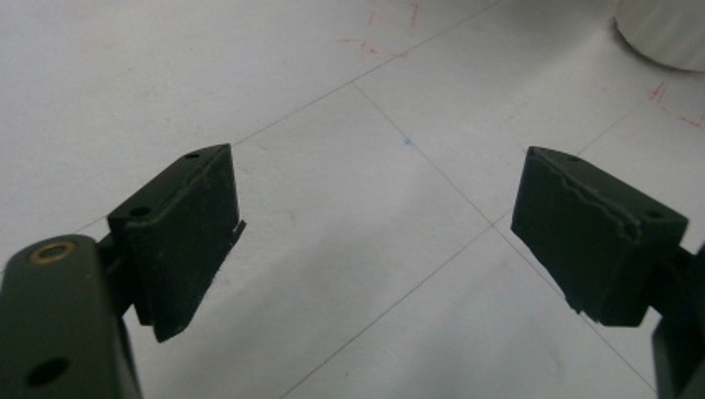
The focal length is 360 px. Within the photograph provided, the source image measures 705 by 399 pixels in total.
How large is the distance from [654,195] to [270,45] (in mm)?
188

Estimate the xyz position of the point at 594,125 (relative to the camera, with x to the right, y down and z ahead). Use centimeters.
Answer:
(11.3, -3.5, 16.8)

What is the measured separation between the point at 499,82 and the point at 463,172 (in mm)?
59

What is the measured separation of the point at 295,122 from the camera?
162 millimetres

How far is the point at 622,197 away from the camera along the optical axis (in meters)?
0.072

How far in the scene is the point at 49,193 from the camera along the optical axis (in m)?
0.140

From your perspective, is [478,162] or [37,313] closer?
[37,313]

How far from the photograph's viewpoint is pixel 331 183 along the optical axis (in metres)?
0.148

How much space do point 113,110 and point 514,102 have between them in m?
0.185

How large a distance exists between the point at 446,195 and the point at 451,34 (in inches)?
3.87

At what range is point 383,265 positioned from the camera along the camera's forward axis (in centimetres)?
13.3

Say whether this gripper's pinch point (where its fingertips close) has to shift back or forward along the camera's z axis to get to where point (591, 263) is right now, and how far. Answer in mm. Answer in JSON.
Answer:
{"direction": "back", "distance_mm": 33}

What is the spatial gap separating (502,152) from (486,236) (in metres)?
0.043

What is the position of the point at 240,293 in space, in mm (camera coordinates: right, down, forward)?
(-39, 33, 126)

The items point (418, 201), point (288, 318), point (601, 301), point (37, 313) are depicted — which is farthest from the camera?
point (418, 201)

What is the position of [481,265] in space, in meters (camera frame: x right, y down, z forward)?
(0.048, 0.024, 0.135)

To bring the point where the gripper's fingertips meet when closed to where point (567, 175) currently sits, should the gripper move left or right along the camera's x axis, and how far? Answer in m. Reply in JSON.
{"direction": "right", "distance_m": 0.043}

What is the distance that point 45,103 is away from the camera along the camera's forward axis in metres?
0.160

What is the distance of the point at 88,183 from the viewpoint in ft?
0.469

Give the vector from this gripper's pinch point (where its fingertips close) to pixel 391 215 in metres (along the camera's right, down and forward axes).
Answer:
(0.011, 0.011, 0.035)

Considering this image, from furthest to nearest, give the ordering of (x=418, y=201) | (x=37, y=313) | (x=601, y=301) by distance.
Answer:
(x=418, y=201) > (x=601, y=301) > (x=37, y=313)

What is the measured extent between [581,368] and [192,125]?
0.176 meters

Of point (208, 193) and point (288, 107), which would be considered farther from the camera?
point (288, 107)

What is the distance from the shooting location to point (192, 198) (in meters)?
0.077

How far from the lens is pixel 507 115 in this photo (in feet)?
0.552

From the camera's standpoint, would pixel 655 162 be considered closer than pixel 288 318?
No

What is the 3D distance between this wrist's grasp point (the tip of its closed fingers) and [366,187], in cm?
4.0
